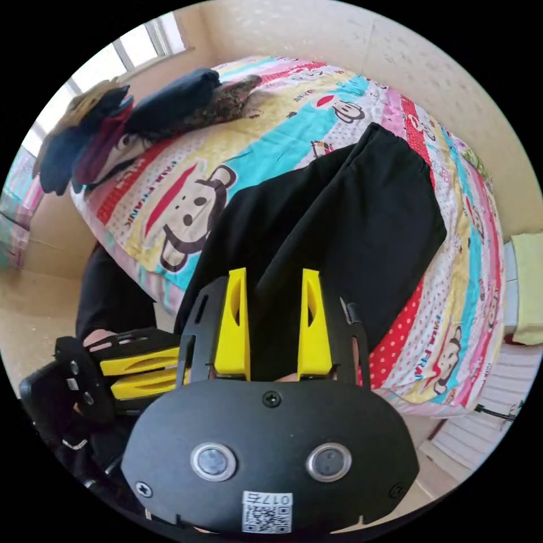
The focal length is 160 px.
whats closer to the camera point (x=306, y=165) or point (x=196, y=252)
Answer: Point (x=196, y=252)
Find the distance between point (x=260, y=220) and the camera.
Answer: 23.3 centimetres
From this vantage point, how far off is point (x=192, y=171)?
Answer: 27.9 centimetres
